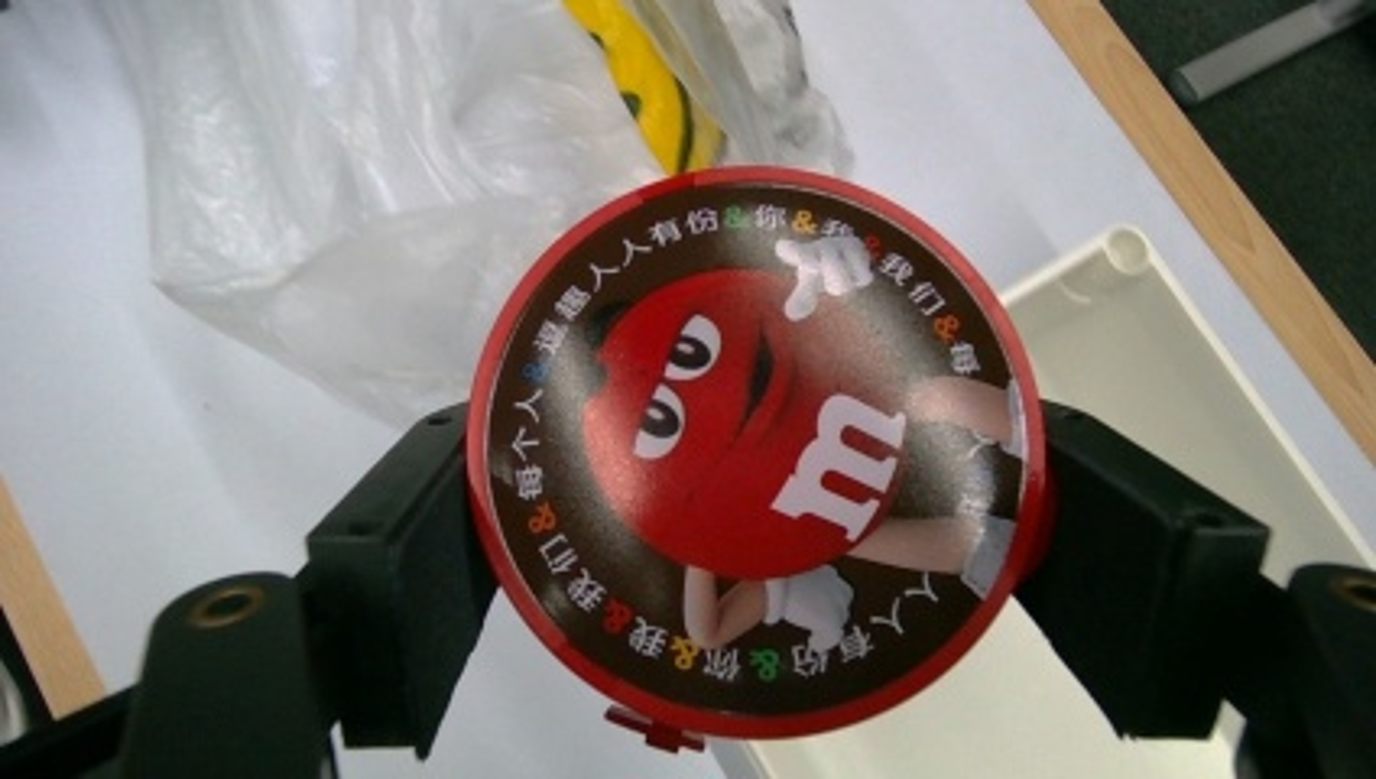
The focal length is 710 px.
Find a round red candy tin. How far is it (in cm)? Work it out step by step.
Location: (757, 452)
Edges: (468, 452), (1043, 452)
Apparent size = 1043 − 468 = 575 px
Real size ≈ 6.4 cm
Distance = focal length × real size / apparent size = 710 × 6.4 / 575 = 7.9 cm
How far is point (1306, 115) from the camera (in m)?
1.263
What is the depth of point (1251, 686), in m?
0.065
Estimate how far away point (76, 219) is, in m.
0.281
